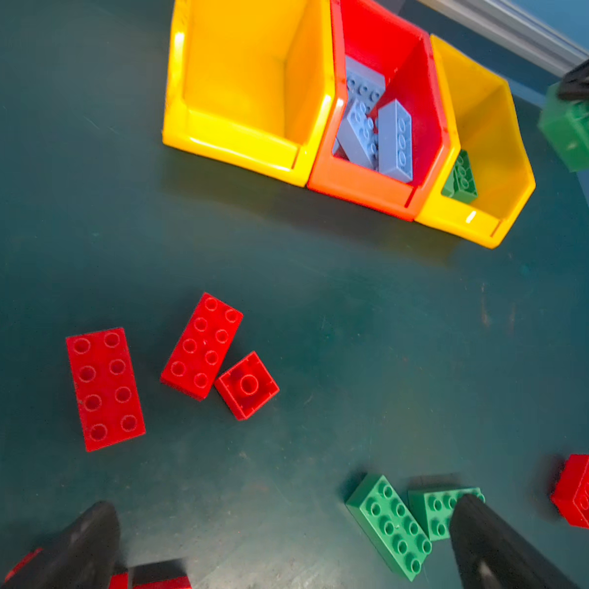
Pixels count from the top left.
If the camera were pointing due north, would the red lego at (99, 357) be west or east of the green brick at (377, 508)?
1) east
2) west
2
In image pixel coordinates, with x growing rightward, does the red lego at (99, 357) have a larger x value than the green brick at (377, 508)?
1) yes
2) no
2
